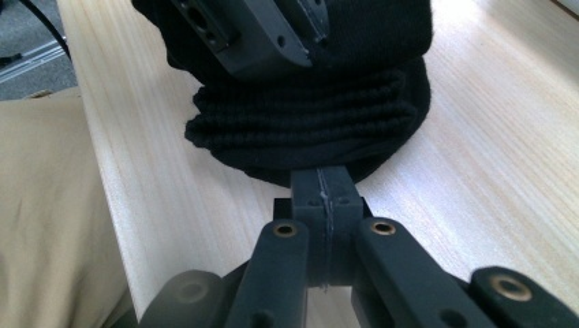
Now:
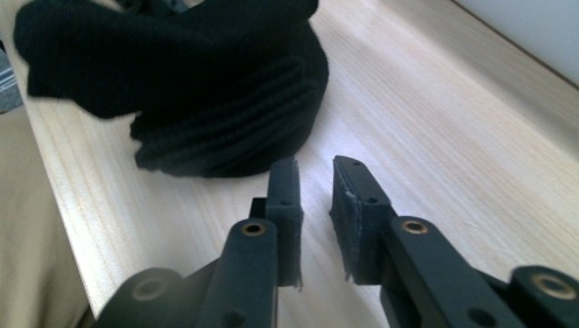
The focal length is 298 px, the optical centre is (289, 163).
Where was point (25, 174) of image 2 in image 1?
[67, 161]
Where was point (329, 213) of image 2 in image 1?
hidden
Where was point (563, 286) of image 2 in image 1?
on the gripper
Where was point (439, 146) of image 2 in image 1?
[567, 207]
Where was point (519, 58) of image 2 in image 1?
out of view
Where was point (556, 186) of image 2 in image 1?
out of view
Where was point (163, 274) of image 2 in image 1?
on the gripper
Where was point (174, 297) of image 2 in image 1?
on the gripper
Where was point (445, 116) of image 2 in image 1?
[576, 170]
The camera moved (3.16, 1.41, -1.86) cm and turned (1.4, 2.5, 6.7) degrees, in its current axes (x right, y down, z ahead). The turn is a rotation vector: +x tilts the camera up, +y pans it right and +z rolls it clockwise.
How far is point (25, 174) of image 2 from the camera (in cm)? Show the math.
Same point in image 1: (67, 161)
Lens distortion: small
Corrected for the turn = (67, 161) rotated by (-1.4, -2.5, -6.7) degrees = (48, 196)
Parallax in x = 48 - 25 = 23 px
Pixels from centre = 48 - 289 = -241 px
Depth = (focal length * move right - pixels from centre * move ahead) / parallax = (298 * 3.16 - (-241) * (-1.86)) / 23 = (941.68 - 448.26) / 23 = 493.42 / 23 = 21.5 cm
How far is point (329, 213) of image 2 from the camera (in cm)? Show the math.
Same point in image 1: hidden, so can't triangulate
Estimated depth ~ 12.0 cm
